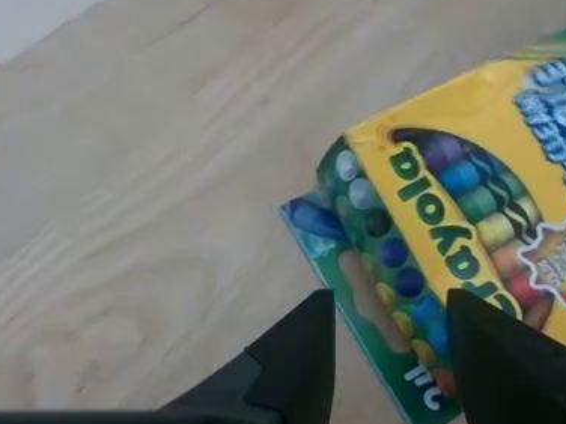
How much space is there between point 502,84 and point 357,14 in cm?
6.0

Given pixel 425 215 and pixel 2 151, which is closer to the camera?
pixel 425 215

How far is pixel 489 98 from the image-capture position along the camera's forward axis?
0.118 m

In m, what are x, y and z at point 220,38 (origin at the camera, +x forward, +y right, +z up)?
(0.156, -0.019, 0.053)

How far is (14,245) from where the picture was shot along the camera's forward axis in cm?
13.2

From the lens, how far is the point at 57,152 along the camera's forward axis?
0.465 ft

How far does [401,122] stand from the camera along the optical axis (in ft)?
0.390

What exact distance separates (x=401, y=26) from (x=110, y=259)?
11.3cm

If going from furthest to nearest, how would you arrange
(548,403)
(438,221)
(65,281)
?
(65,281) → (438,221) → (548,403)

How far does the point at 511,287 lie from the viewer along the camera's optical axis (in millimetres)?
101

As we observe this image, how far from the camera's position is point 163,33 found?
156mm

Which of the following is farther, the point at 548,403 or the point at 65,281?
the point at 65,281

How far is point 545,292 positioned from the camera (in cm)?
10.1

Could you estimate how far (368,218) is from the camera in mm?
114

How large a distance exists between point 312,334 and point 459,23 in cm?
12.6

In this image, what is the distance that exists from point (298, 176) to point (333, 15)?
0.059 m

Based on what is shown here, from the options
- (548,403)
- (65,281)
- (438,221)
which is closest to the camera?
(548,403)

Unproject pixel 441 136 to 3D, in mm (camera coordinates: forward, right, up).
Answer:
(116, 39, 19)

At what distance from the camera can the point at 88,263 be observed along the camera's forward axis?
130 millimetres

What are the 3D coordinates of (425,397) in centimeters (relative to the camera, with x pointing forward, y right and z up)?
(11.2, 3.4, -4.5)

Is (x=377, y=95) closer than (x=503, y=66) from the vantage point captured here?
No

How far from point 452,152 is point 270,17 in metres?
0.079

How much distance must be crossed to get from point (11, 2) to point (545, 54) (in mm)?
157
